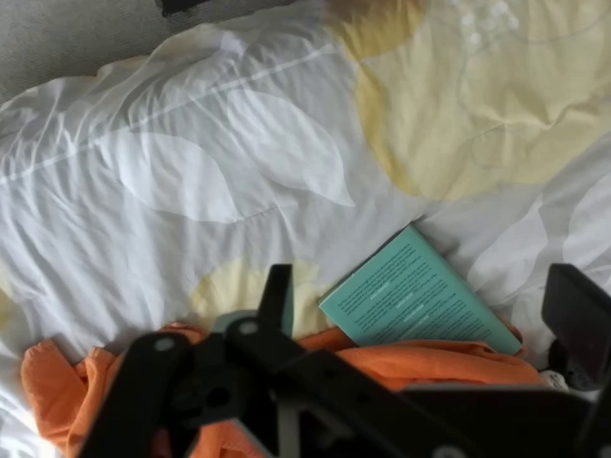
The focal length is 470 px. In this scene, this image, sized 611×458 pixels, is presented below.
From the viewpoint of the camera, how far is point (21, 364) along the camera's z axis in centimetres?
64.5

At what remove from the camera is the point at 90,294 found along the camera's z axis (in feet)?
2.021

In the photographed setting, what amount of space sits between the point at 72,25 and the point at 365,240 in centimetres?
80.9

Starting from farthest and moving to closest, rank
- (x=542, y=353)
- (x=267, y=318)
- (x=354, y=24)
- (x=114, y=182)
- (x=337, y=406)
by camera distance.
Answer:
(x=542, y=353) > (x=114, y=182) > (x=354, y=24) > (x=267, y=318) > (x=337, y=406)

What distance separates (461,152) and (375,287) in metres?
0.197

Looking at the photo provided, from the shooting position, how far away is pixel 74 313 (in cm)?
62.6

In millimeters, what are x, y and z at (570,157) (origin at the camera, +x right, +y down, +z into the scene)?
(319, -86, 549)

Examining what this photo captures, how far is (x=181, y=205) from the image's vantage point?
57.0cm

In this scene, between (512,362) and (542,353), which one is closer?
(512,362)

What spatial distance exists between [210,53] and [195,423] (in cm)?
48.0

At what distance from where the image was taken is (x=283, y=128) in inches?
20.94

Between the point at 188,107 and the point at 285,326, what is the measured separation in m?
0.447

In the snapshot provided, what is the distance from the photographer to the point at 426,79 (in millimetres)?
509

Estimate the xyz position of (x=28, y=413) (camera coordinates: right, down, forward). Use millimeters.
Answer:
(-382, 255, 663)

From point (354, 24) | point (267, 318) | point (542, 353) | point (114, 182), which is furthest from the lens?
point (542, 353)

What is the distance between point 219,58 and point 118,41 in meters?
0.604

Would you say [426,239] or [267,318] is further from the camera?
[426,239]

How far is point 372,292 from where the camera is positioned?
597 millimetres

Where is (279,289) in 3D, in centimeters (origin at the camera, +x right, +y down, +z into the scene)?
(-0.7, 1.8, 13.6)

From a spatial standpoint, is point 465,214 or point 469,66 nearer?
point 469,66

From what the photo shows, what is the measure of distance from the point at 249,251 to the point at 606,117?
0.457m

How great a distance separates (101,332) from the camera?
2.091 ft

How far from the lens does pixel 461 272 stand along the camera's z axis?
0.608 meters
